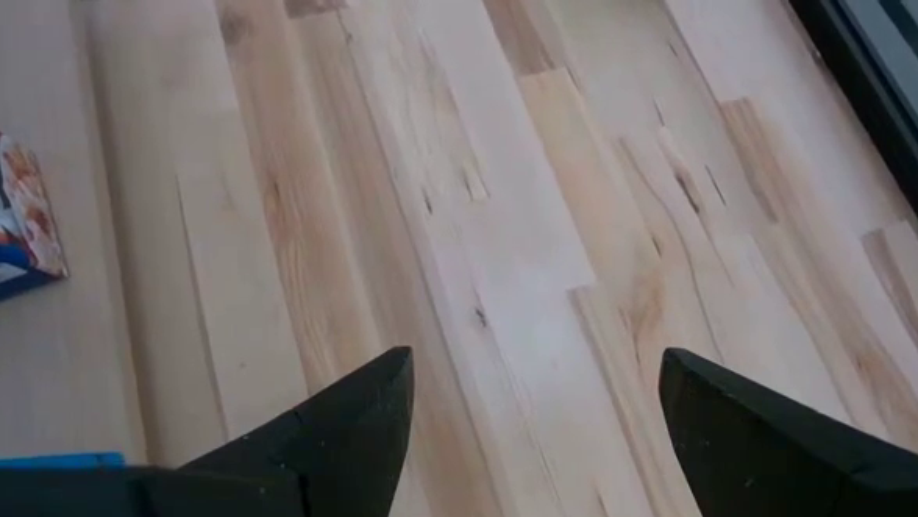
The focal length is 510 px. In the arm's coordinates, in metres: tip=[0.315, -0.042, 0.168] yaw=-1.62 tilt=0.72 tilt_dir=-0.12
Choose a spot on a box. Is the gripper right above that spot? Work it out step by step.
Box: pixel (27, 266)
Where the gripper would land: (493, 432)
Error right in the picture ~ -0.203 m
Error up in the picture ~ 0.059 m
Picture right, in the arm's axes = (cos(yaw), sin(yaw)) = (cos(-1.62), sin(-1.62)) = (-0.049, -0.999)
Picture up, in the arm's axes = (-sin(yaw), cos(yaw)) = (0.999, -0.049)
Move = error right * picture right + error up * picture up = -0.203 * (-0.049, -0.999) + 0.059 * (0.999, -0.049) = (0.069, 0.200) m
Target = tip + move = (0.315, -0.042) + (0.069, 0.200) = (0.384, 0.158) m
Length of the move = sqrt(0.069**2 + 0.200**2) = 0.212 m
Lined up (within 0.02 m)? 0.212 >= 0.02, so no
